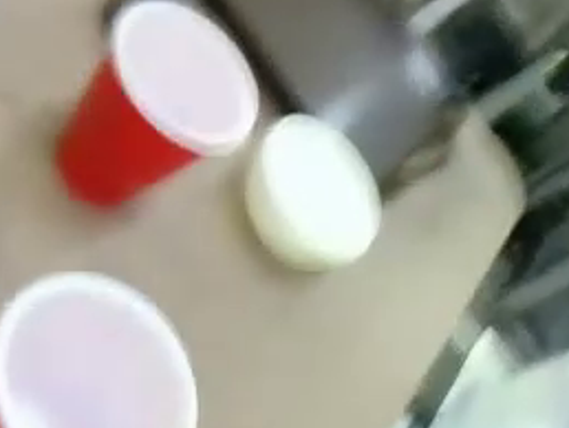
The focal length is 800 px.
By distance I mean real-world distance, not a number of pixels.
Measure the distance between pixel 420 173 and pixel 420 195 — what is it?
2.5cm

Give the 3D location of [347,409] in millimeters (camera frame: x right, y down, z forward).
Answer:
(43, 136, 547)

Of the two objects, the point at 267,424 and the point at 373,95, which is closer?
the point at 267,424

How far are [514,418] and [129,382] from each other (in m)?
0.56

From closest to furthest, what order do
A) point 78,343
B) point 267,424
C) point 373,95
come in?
1. point 78,343
2. point 267,424
3. point 373,95

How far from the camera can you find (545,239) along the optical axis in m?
2.37

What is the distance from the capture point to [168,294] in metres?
0.48

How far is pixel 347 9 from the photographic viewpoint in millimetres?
745

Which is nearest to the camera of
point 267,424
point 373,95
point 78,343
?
point 78,343

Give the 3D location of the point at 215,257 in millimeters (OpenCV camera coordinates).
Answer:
(-46, 28, 524)

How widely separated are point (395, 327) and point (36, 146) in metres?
0.32

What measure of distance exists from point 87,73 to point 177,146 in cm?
14.3

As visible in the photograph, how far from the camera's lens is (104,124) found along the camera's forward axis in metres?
0.41

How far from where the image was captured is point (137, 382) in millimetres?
355

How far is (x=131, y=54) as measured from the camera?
0.40m

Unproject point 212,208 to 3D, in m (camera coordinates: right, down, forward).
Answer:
(-0.049, -0.004, 0.541)

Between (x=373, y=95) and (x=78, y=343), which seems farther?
(x=373, y=95)

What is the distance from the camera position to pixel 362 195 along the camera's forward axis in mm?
587

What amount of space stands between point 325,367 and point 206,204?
0.14m

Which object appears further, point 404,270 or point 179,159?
point 404,270

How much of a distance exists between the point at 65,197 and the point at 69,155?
29 mm

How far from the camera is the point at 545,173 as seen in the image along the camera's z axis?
228.1 cm

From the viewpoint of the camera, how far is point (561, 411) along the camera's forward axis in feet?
2.51
